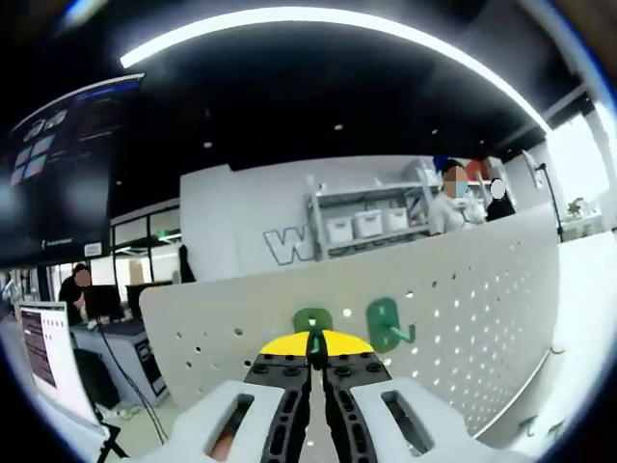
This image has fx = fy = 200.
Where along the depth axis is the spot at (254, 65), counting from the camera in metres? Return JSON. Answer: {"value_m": 1.27}
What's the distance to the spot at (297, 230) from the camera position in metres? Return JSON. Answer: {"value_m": 2.71}
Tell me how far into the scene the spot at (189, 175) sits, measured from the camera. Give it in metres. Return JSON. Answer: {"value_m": 2.49}
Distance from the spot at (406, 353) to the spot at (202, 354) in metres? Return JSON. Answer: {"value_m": 0.16}
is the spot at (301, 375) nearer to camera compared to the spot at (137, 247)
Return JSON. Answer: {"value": true}
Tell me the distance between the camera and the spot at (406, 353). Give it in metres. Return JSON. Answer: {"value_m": 0.13}
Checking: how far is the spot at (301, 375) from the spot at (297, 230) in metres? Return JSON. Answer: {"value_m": 2.66}
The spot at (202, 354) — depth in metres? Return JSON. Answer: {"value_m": 0.12}
